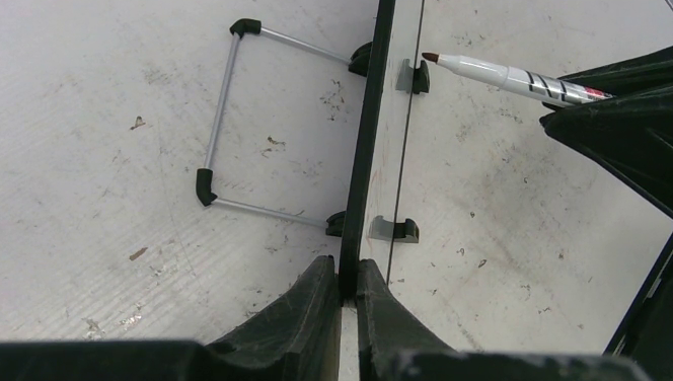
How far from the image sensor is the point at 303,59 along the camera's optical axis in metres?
0.373

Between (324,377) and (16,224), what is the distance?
0.268 m

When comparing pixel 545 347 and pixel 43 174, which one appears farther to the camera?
pixel 545 347

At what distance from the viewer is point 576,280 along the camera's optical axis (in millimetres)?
412

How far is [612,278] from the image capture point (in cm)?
42.9

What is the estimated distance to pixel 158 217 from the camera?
30.4cm

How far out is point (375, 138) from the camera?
5.49 inches

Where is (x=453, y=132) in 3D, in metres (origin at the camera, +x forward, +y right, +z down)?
(0.407, 0.110, -0.054)

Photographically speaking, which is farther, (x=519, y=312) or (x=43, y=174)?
(x=519, y=312)

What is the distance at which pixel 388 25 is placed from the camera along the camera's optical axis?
0.496ft

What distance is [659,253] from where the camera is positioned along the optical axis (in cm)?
46.2

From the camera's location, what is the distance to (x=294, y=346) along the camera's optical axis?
7.4cm

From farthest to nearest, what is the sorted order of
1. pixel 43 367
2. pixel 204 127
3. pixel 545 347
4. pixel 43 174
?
pixel 545 347
pixel 204 127
pixel 43 174
pixel 43 367

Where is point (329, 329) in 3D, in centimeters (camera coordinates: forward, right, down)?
(10.6, -0.1, 3.4)

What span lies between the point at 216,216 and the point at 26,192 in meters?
0.114

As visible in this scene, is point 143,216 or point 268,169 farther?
point 268,169

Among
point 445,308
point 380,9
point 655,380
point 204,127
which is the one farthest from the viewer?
point 655,380

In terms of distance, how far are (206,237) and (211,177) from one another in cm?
4.3

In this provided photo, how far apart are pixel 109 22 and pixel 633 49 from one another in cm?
57.7

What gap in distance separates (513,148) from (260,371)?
1.413ft

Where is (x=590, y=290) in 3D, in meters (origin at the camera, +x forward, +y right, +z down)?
(0.416, 0.254, 0.099)

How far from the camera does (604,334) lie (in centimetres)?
40.7

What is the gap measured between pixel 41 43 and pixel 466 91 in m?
0.344
